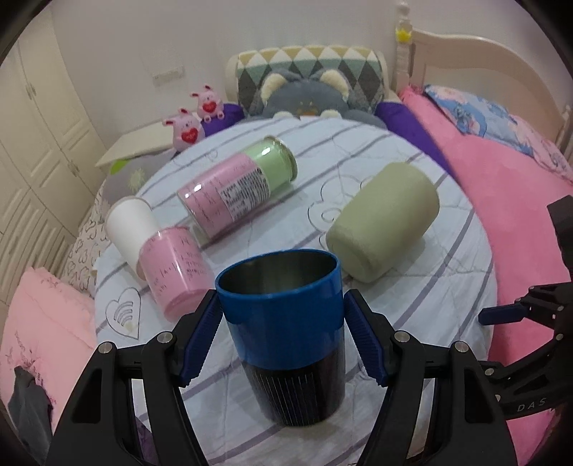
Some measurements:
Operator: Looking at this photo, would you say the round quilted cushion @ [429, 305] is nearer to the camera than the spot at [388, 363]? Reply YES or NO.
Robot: NO.
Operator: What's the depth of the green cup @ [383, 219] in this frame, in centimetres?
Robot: 16.1 cm.
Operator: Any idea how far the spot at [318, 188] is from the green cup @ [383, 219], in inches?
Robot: 5.1 in.
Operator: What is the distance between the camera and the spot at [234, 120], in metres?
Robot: 0.825 m.
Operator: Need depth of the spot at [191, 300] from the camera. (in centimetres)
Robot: 16.4 cm.
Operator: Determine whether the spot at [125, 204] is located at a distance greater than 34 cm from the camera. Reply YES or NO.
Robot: NO.
